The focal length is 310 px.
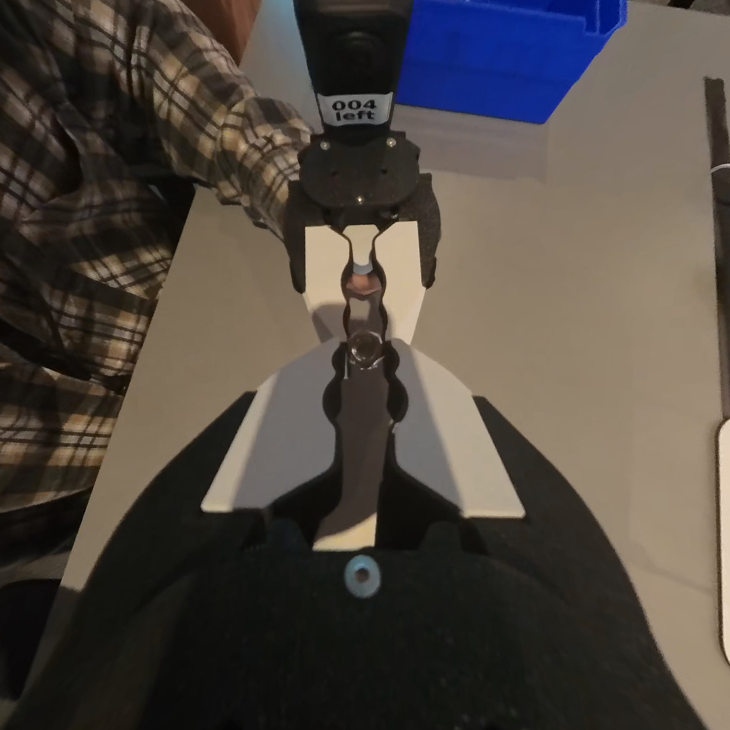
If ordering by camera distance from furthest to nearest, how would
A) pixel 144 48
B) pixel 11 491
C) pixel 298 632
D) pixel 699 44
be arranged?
pixel 699 44 > pixel 144 48 > pixel 11 491 > pixel 298 632

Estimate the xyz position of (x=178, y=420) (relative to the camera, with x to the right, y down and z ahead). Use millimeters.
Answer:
(-178, 53, 292)

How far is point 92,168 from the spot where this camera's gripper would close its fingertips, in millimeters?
327

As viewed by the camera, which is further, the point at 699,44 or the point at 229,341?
the point at 699,44

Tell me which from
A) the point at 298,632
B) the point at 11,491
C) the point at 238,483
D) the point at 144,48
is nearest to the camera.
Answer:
the point at 298,632

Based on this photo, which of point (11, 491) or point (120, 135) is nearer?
point (11, 491)

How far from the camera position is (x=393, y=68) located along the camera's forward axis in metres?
0.139

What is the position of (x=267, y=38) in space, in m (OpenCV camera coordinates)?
(-0.124, -0.415, 0.389)

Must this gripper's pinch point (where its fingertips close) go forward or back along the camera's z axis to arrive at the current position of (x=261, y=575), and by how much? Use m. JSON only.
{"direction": "back", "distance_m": 0.095}

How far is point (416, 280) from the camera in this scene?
7.12 inches

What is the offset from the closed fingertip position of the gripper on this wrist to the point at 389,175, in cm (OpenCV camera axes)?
(1.5, -10.5, 4.1)

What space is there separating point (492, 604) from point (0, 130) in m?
0.379

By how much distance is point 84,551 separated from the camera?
0.878ft

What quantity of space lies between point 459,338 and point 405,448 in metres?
0.258

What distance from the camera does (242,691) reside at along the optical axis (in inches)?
1.51

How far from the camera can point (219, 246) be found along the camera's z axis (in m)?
0.330

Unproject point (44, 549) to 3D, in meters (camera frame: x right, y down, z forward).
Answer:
(-0.306, 0.176, 0.292)

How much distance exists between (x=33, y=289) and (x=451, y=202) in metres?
0.395

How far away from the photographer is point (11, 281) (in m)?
0.229

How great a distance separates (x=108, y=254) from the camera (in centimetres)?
29.8

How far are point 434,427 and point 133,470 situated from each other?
1.038 feet

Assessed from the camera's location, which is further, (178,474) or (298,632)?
(178,474)

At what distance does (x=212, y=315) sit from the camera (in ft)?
1.033

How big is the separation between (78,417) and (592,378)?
50.3 centimetres

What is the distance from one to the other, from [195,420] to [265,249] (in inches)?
7.44

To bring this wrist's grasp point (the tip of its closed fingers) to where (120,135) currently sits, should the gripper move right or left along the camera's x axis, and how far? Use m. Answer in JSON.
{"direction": "left", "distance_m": 0.249}

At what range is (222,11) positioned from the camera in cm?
51.5
